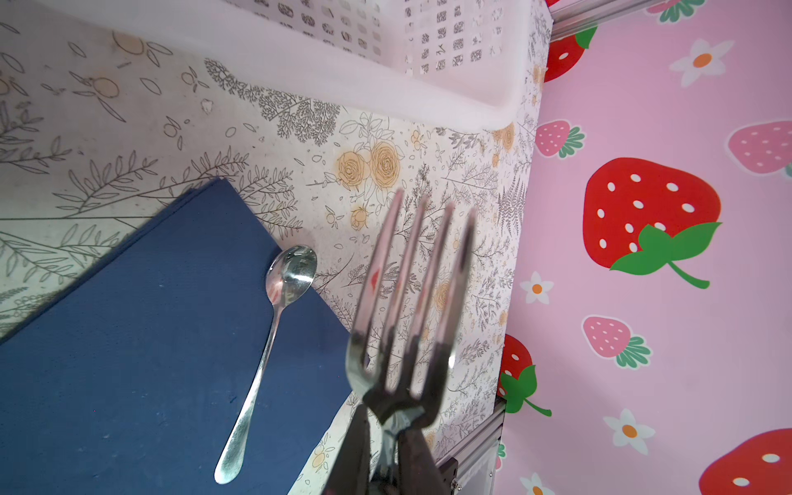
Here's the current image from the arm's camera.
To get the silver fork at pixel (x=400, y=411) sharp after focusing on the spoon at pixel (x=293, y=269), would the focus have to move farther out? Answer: No.
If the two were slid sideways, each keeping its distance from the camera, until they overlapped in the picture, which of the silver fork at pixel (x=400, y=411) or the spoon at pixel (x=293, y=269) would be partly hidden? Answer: The spoon.
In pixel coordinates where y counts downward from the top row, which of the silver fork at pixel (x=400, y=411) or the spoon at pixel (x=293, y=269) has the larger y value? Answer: The silver fork.
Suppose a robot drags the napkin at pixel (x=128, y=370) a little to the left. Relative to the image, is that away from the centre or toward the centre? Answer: Away from the centre.
